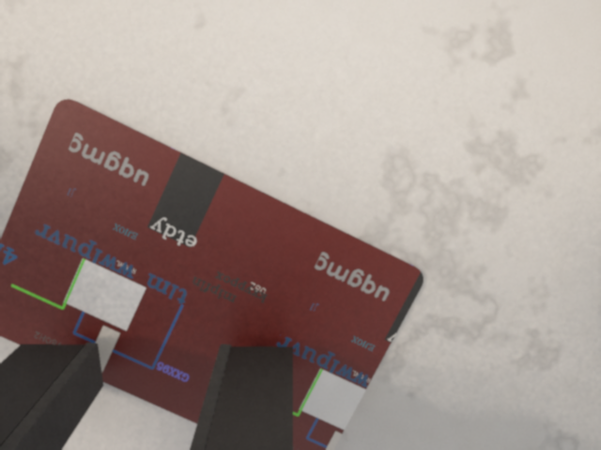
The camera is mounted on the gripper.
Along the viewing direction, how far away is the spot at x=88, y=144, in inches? 3.4in or so.
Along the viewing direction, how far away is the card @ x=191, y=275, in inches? 3.6in or so.
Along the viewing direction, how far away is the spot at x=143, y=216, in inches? 3.5in or so.
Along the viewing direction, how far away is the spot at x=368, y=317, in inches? 3.6in or so.
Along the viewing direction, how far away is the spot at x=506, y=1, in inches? 3.3in or so.
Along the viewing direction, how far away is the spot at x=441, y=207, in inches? 3.5in or so.
